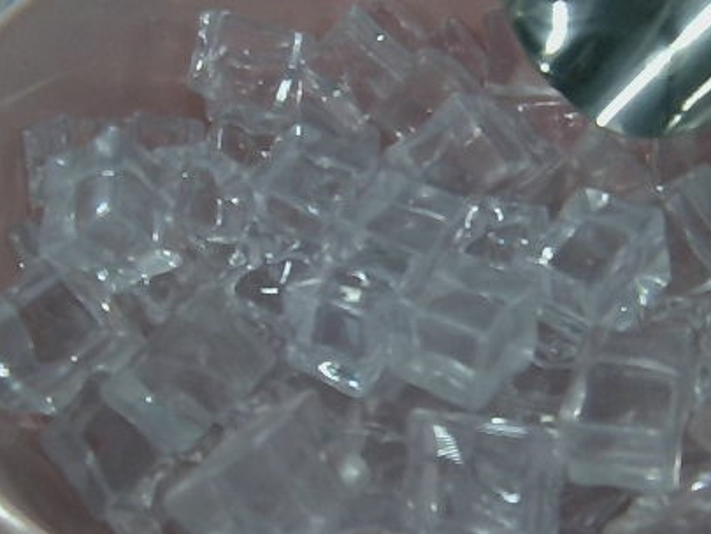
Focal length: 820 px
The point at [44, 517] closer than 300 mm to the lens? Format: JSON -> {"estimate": true}
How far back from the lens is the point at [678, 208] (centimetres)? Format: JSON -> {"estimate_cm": 19.3}
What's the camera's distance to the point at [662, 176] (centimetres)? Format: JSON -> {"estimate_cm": 20.4}
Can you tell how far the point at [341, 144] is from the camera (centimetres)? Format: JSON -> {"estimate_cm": 20.9}
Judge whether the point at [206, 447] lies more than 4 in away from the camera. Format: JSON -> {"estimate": true}
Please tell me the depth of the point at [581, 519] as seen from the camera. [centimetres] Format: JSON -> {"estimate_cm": 14.4}
